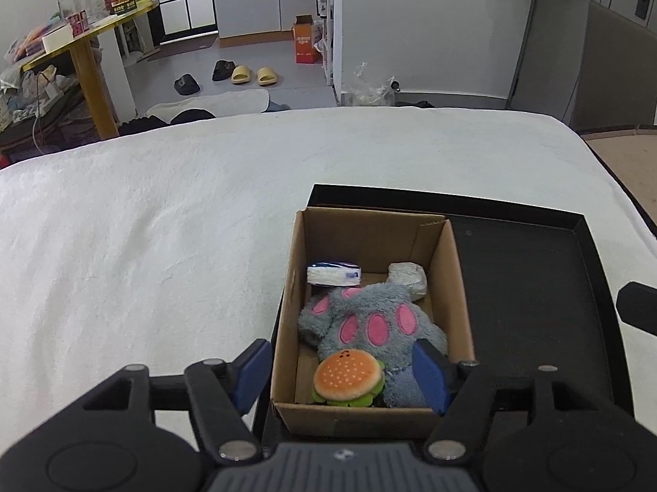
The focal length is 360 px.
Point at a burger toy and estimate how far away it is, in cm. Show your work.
Pixel: (350, 377)
Edge pixels: (313, 376), (384, 379)
Span in pixels = sqrt((384 - 313)^2 + (379 - 376)^2) = 71 px
Real span: about 5.7 cm
Distance from the camera = focal length * real span / span in pixels = 360 * 5.7 / 71 = 28.9 cm
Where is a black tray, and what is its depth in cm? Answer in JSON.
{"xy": [539, 304], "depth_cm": 38.8}
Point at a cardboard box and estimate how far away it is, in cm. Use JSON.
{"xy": [305, 40], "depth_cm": 181.7}
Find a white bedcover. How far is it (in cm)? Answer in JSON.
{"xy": [145, 247], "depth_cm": 45.9}
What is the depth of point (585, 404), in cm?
7.0
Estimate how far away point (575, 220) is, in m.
0.451
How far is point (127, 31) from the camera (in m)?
2.093
